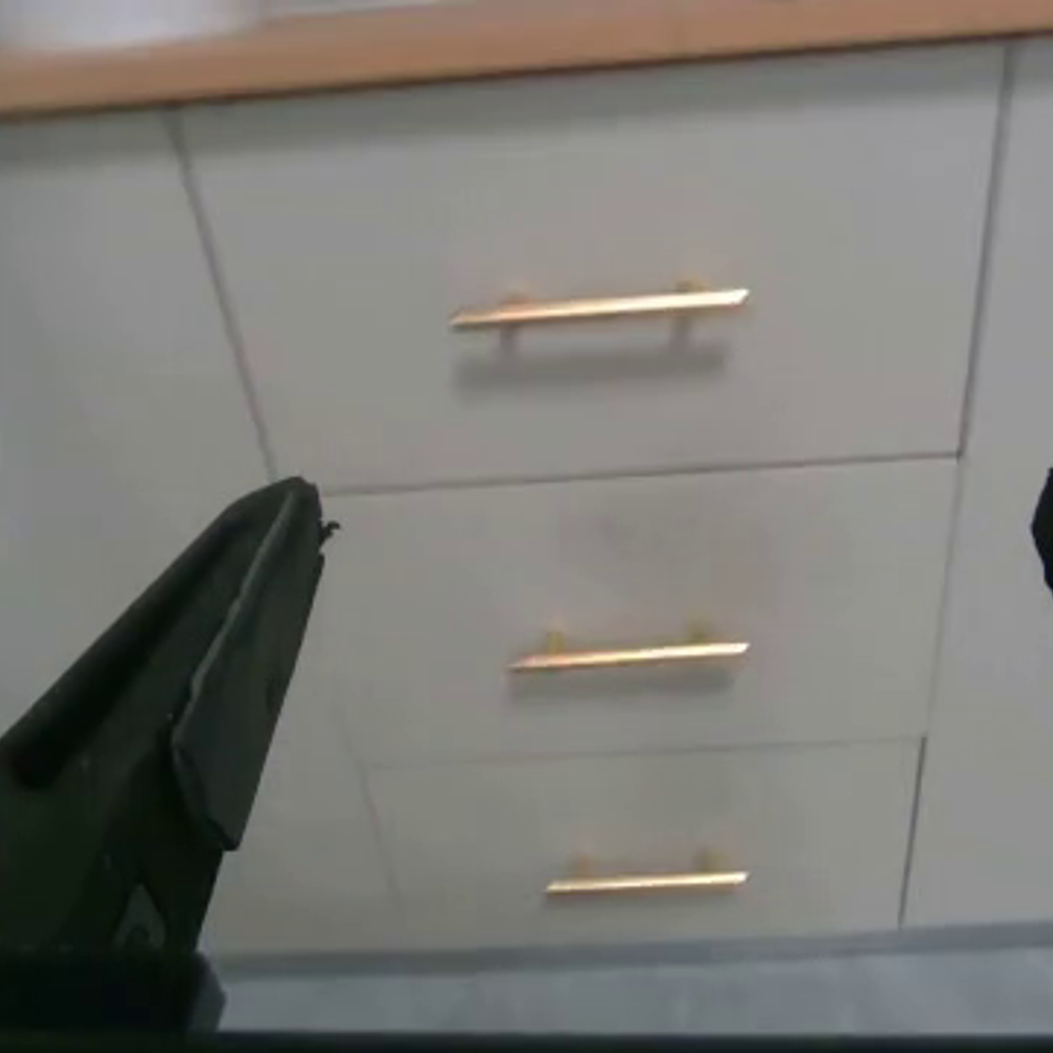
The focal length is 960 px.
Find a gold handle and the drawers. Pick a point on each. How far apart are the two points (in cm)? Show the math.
Gold handle: pixel (595, 308), depth ≈ 53.1 cm
Drawers: pixel (592, 410), depth ≈ 58.6 cm
Gap across the image ≈ 5.1 cm
Depth gap = 58.6 − 53.1 = 5.5 cm
Distance = √(gap across the image² + depth gap²) = √(5.1² + 5.5²) = 7.5 cm
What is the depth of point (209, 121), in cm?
48.2
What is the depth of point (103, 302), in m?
0.53
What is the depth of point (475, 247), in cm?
52.5
